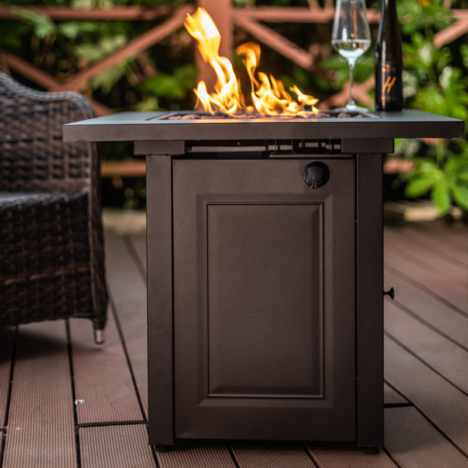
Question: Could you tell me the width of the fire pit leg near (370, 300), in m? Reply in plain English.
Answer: Around 0.04 m across.

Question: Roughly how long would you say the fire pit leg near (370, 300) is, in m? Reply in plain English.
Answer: Roughly 0.55 m.

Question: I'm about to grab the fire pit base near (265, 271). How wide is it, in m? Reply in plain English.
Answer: 0.44 m, roughly.

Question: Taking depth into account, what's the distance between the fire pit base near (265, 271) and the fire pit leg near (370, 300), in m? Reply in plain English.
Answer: approx 0.21 m

